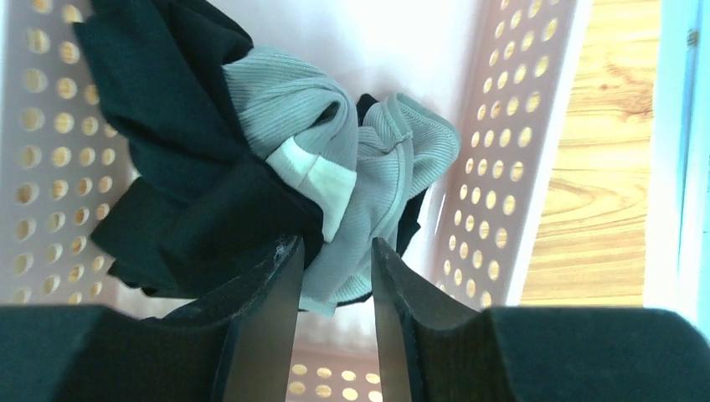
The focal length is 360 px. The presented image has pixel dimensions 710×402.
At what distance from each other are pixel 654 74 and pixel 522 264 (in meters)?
0.179

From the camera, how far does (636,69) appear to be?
0.730 feet

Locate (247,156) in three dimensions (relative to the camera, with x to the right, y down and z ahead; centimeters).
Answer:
(-3.9, -1.6, 13.4)

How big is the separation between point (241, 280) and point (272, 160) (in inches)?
2.09

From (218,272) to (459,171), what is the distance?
13.9cm

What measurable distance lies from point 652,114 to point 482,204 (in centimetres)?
15.0

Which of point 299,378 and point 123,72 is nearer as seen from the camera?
point 123,72

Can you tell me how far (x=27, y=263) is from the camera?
0.493 ft

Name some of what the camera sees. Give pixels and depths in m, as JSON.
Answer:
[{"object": "grey briefs", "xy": [294, 110], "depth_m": 0.135}, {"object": "paler waistband", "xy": [314, 176], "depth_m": 0.140}, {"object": "black briefs", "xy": [167, 167], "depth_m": 0.137}]

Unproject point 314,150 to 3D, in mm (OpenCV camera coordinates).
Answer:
(-14, -18, 136)

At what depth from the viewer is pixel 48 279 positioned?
0.164 meters

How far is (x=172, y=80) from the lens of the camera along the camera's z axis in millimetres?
129

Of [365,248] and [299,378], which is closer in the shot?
[365,248]

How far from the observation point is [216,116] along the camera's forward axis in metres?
0.133

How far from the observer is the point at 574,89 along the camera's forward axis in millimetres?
222

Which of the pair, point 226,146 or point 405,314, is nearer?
point 405,314

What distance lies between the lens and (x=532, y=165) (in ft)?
0.470

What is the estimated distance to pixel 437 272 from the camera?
21.2cm
